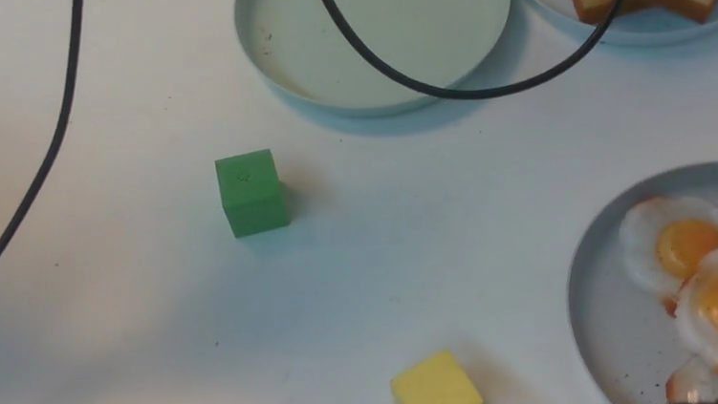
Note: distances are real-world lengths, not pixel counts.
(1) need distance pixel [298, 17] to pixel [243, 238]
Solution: 17.1 centimeters
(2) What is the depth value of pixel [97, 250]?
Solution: 53.1 centimeters
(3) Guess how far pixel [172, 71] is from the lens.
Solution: 60.4 centimeters
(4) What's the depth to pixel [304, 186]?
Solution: 54.2 centimeters
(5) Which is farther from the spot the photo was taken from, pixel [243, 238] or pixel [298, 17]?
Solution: pixel [298, 17]
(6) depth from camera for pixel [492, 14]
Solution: 58.8 centimeters
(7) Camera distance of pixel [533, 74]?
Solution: 57.4 centimeters
